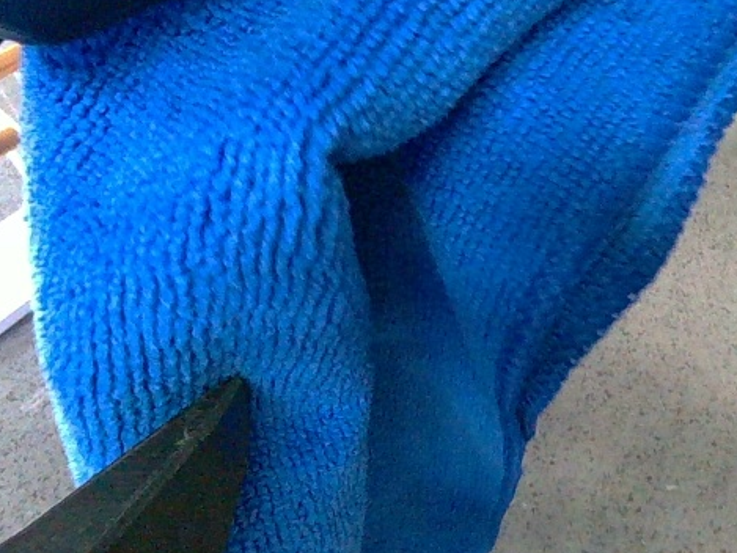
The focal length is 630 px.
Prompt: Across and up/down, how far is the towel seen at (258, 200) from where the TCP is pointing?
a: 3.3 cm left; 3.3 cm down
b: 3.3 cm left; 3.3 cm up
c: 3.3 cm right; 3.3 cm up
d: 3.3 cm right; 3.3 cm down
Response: b

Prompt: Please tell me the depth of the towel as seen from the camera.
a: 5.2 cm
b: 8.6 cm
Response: b

